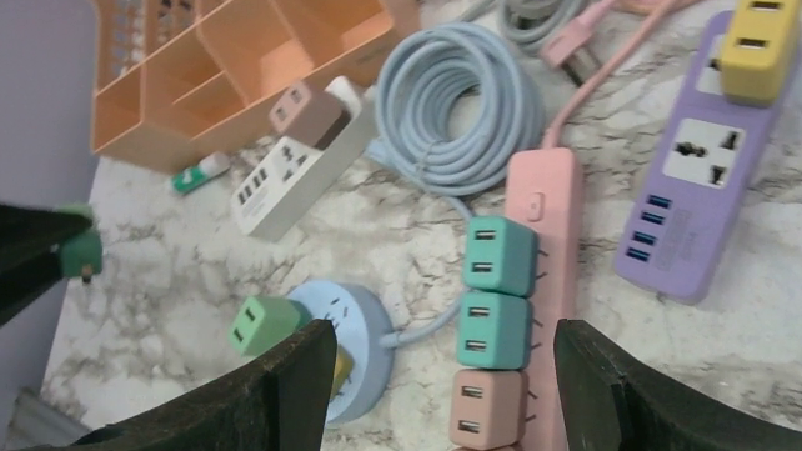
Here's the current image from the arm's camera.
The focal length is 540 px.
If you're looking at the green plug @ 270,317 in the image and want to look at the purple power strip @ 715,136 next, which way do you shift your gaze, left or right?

Right.

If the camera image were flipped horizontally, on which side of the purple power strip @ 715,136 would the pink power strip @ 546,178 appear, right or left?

Right.

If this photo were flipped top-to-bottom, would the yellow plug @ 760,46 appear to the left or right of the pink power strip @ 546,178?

Right.

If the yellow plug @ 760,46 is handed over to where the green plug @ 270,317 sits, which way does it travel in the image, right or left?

Left.

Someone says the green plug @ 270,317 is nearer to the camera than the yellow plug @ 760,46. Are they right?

No.

